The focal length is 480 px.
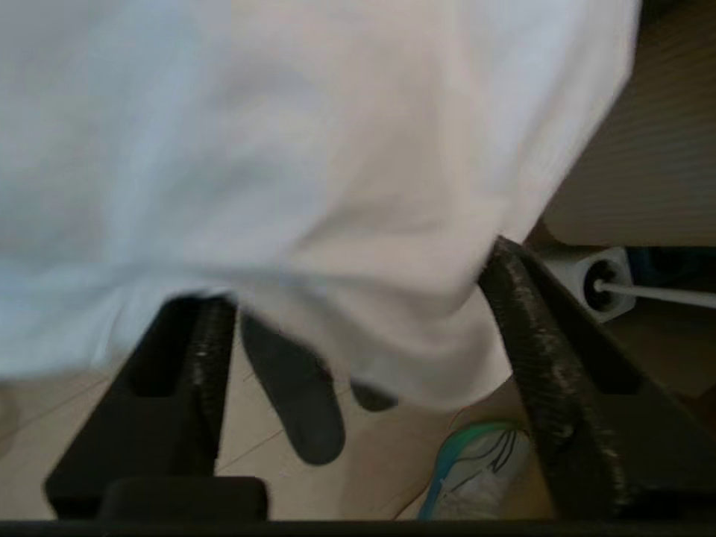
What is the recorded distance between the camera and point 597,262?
2.460 ft

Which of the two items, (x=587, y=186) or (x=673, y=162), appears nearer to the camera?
(x=673, y=162)

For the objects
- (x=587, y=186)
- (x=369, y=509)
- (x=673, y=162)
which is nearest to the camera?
(x=673, y=162)

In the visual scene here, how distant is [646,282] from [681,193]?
26.2cm

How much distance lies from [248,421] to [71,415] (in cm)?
24.2

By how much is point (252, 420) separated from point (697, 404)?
560 mm

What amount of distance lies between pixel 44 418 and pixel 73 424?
3.7 centimetres

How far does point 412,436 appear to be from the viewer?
79.8 centimetres

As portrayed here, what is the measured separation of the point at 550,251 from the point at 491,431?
0.32 meters

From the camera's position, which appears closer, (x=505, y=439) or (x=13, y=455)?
(x=13, y=455)

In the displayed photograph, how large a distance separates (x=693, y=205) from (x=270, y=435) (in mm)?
615

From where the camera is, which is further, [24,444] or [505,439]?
[505,439]

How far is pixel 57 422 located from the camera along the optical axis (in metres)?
0.62

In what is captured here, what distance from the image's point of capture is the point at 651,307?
2.453ft

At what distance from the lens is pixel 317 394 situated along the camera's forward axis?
2.303ft

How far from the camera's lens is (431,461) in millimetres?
816

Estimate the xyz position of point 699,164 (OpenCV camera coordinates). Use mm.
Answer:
(345, -106, 504)

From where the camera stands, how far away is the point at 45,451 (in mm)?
621

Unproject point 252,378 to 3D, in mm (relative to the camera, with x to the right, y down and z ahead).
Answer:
(-157, 162, 697)

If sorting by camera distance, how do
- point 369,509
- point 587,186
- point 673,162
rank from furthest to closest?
point 369,509 → point 587,186 → point 673,162

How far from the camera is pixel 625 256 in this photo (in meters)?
0.76

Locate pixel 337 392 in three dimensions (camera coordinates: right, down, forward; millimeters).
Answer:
(-33, 192, 739)

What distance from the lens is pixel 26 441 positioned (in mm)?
612
